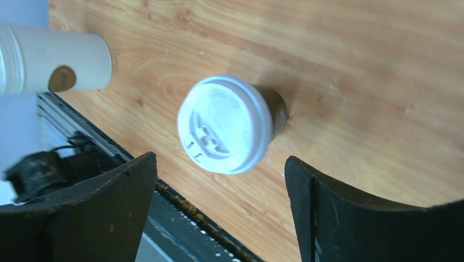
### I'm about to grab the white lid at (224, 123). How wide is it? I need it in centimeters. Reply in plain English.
The real-world width of the white lid at (224, 123) is close to 8.7 cm.

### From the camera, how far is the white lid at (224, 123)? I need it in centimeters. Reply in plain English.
In camera coordinates, the white lid at (224, 123) has a depth of 19.7 cm.

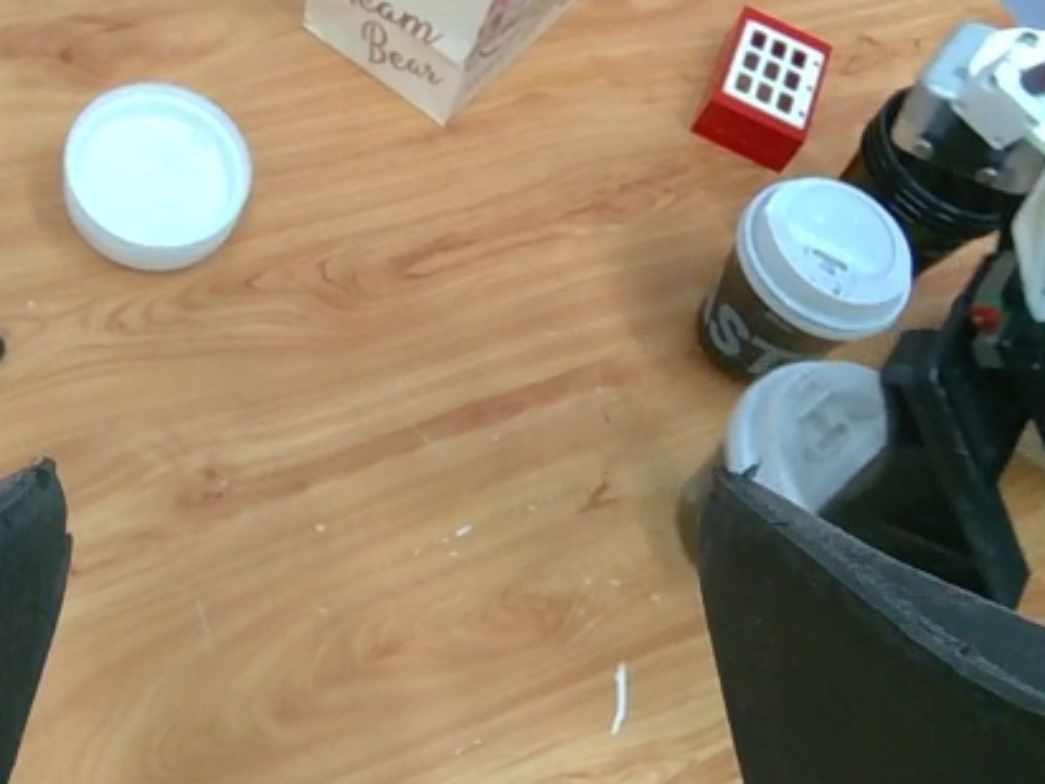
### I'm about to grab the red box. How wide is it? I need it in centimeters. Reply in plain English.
The real-world width of the red box is close to 6.5 cm.

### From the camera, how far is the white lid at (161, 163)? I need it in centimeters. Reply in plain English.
In camera coordinates, the white lid at (161, 163) has a depth of 55.8 cm.

